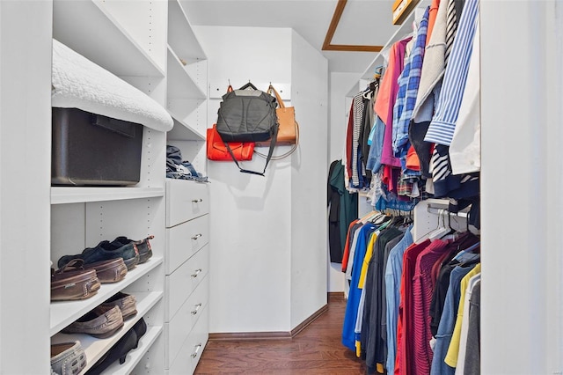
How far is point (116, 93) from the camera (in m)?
0.660
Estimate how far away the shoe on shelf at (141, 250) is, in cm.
107.6
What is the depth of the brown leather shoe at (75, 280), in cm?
74.3
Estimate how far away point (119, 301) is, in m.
0.947
